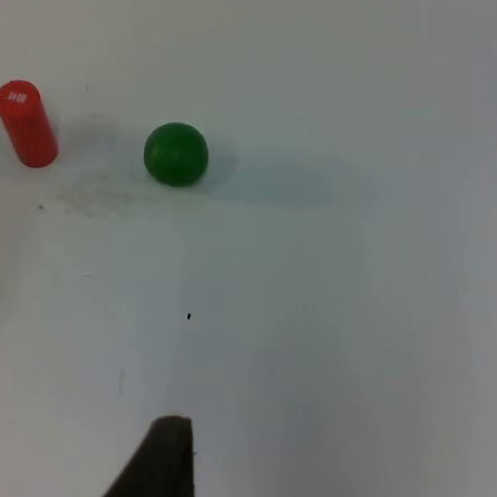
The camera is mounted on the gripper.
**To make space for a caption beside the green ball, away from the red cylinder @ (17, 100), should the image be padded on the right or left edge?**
Right

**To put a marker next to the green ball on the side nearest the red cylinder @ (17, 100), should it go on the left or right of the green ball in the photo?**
Left

